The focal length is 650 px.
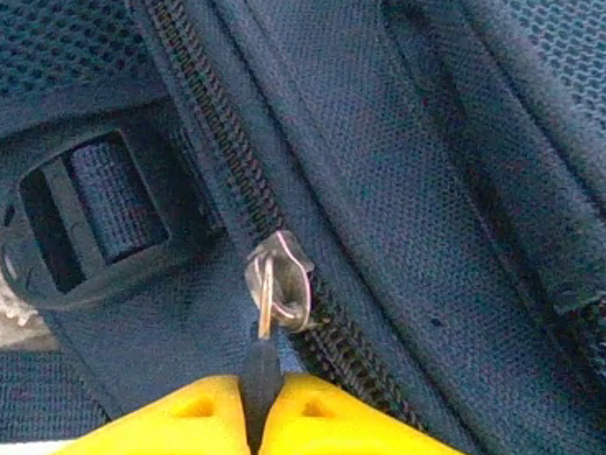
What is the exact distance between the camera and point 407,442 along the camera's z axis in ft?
0.244

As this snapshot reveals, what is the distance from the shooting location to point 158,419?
0.254 ft

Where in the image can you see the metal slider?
(280, 281)

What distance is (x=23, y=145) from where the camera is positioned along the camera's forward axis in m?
0.135

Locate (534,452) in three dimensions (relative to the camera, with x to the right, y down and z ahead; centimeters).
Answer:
(3.2, 3.2, 9.8)

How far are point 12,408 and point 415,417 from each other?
11.9 centimetres

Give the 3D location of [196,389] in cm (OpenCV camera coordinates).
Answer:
(-1.4, 2.1, 8.6)

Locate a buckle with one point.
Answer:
[79,223]

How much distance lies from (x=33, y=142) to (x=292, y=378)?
0.083m

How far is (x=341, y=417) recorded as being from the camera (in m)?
0.080

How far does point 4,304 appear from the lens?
17.0 cm

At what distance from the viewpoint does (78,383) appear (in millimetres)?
175

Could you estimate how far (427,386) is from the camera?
97 millimetres

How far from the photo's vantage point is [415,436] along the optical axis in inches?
2.98
